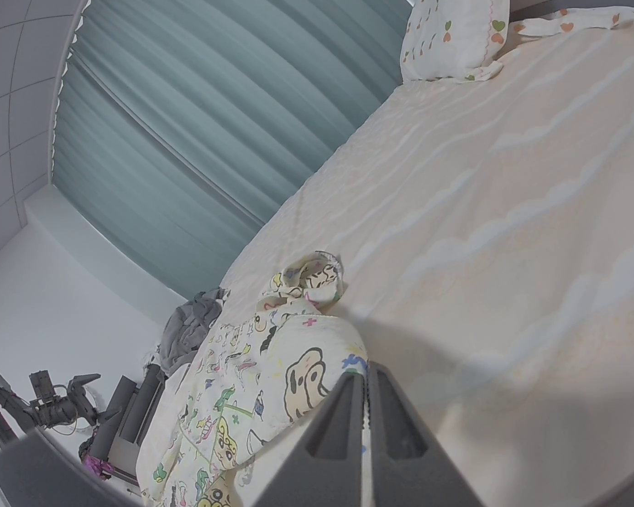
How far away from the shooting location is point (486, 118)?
19.3 centimetres

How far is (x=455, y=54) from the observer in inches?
11.56

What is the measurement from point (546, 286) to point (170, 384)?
3.315 ft

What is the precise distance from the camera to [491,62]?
262mm

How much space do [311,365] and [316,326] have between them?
2.7cm

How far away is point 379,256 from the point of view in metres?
0.208

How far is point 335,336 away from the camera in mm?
126

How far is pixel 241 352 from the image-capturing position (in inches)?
13.01

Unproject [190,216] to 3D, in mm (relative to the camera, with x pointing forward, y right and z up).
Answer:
(1899, -1073, 298)

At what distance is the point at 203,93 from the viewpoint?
127.3 centimetres

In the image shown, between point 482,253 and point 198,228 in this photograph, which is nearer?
point 482,253

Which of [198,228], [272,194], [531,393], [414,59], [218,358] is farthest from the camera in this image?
[198,228]

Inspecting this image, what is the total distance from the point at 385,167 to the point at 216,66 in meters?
1.476

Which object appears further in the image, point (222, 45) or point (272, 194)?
point (272, 194)

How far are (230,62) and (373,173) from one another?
1.397 m

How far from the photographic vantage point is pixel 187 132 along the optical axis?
145.2cm

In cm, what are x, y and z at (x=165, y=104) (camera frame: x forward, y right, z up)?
(134.0, -109.2, 99.9)

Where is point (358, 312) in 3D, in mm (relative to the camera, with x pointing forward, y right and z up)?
(181, 32, -47)

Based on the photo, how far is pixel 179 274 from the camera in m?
2.433

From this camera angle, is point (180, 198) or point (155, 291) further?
point (155, 291)

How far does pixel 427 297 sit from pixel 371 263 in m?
0.084

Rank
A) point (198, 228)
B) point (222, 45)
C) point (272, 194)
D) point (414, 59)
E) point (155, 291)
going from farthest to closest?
point (155, 291) → point (198, 228) → point (272, 194) → point (222, 45) → point (414, 59)

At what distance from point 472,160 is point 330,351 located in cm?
19.5
